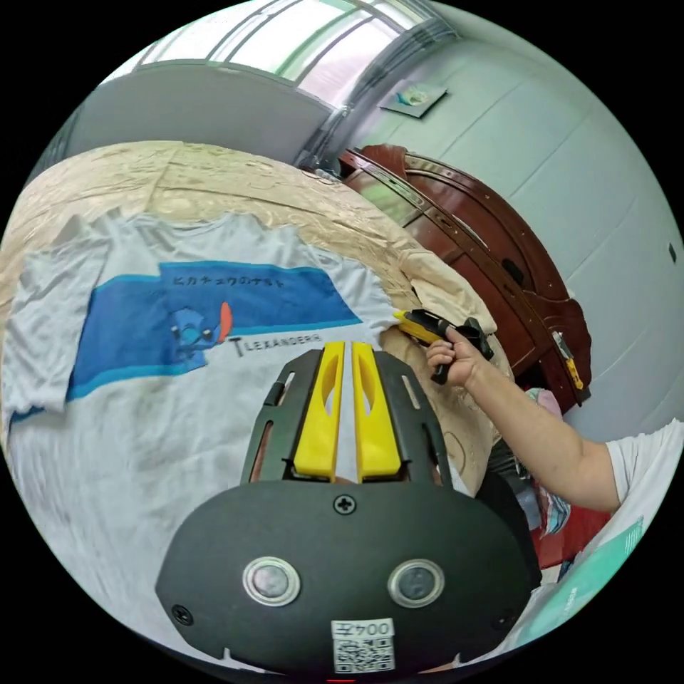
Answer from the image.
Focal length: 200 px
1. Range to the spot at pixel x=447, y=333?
roughly 45 cm
